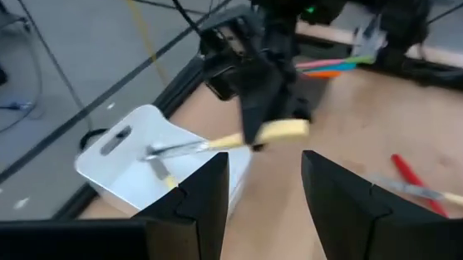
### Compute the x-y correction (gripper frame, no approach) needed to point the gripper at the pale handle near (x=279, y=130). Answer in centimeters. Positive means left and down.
[-2.6, 3.9]

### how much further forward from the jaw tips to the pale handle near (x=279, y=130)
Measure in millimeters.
120

